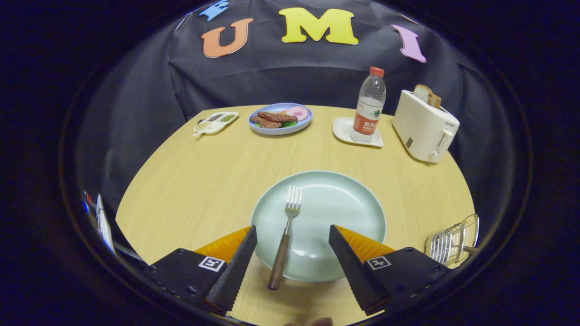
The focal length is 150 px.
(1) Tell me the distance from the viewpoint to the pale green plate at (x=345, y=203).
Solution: Looks like 223 millimetres.
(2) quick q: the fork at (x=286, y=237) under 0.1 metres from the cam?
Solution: nope
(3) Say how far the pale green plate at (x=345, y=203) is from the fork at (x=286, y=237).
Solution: It's about 114 millimetres.
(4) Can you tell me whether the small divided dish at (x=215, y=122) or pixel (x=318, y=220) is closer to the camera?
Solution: Pixel (x=318, y=220) is in front.
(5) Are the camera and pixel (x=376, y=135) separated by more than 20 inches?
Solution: nope
